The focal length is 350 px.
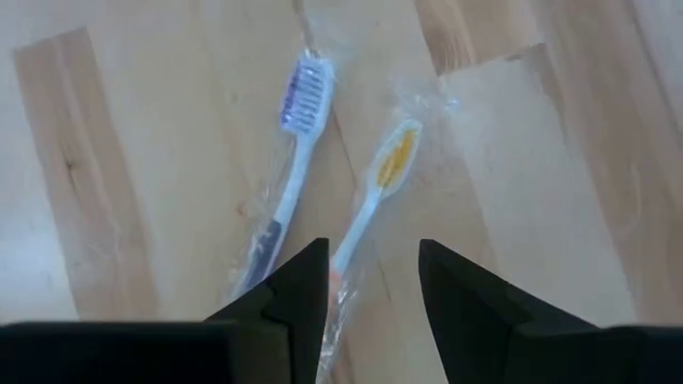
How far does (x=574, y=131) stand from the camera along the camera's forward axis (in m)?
0.13

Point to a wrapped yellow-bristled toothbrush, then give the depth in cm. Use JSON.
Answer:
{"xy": [380, 192], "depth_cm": 13.9}

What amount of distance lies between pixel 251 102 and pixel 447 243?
9.9cm

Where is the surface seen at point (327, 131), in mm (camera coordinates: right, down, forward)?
(-6, -25, 142)

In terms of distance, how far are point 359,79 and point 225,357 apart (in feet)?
0.41

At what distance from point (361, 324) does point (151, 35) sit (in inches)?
6.01

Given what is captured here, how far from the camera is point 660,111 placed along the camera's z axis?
0.13 metres

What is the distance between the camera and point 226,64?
0.481 feet

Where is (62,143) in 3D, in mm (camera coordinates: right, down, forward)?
(-124, -22, 152)

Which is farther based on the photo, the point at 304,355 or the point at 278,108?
the point at 278,108

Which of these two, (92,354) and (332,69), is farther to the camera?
(332,69)

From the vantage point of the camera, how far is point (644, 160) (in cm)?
13.0

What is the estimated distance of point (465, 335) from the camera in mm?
72

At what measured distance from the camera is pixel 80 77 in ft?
0.50

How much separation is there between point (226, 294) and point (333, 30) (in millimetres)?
118

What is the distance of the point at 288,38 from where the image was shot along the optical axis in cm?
14.4

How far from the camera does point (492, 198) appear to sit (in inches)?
5.32
